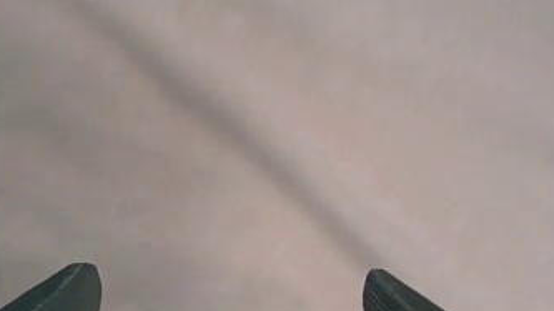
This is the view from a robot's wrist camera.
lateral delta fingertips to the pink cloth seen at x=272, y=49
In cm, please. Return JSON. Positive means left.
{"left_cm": -1.3}

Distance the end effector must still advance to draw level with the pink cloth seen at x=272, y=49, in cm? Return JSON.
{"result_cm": 8.1}

